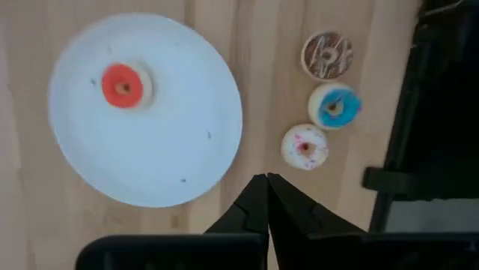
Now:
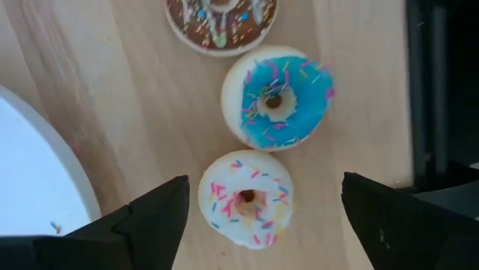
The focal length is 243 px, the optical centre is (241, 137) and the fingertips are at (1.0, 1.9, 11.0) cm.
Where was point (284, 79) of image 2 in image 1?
[341, 98]
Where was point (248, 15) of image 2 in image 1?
[336, 68]
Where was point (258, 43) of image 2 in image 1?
[335, 80]
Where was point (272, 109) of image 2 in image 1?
[331, 110]
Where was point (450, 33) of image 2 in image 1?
[419, 99]
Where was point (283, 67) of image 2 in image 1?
[343, 94]
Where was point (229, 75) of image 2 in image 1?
[316, 90]
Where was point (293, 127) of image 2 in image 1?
[339, 120]
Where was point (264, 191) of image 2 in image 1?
[316, 145]
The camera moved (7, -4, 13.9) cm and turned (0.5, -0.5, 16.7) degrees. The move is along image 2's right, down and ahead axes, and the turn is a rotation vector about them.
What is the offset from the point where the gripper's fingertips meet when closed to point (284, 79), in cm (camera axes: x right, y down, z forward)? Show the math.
Same point in image 1: (341, 98)
Lens distortion: small
With the camera's turn undone = (341, 98) rotated by (-0.5, 0.5, -16.7) degrees = (328, 73)
Disparity in x = 328 - 284 = 44 px
Pixels from centre = 328 - 241 = 87 px
Depth = (focal length · move right - pixels from centre · move ahead) / disparity = (243 · 7 - 87 · 13.9) / 44 = (1701 - 1209.3) / 44 = 491.7 / 44 = 11.2 cm
Right of the camera = (x - centre x) · depth / focal length = (284 - 241) · 11.2 / 243 = 2.0 cm
Down from the camera = (y - centre y) · depth / focal length = (79 - 137) · 11.2 / 243 = -2.7 cm
Offset = (right, down, depth) - fingertips = (2.0, -2.7, 11.2) - (1.0, 1.9, 11.0) = (1.0, -4.6, 0.2) cm
Would closing now pinch that exact spot? no
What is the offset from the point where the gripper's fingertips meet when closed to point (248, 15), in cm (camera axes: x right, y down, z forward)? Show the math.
Same point in image 1: (336, 68)
Lens distortion: small
With the camera's turn undone = (336, 68) rotated by (-0.5, 0.5, -16.7) degrees = (315, 45)
Disparity in x = 315 - 248 = 67 px
Pixels from centre = 315 - 241 = 74 px
Depth = (focal length · move right - pixels from centre · move ahead) / disparity = (243 · 7 - 74 · 13.9) / 67 = (1701 - 1028.6) / 67 = 672.4 / 67 = 10.0 cm
Right of the camera = (x - centre x) · depth / focal length = (248 - 241) · 10.0 / 243 = 0.3 cm
Down from the camera = (y - centre y) · depth / focal length = (15 - 137) · 10.0 / 243 = -5.0 cm
Offset = (right, down, depth) - fingertips = (0.3, -5.0, 10.0) - (1.0, 1.9, 11.0) = (-0.7, -6.9, -1.0) cm
Would closing now pinch that exact spot? no
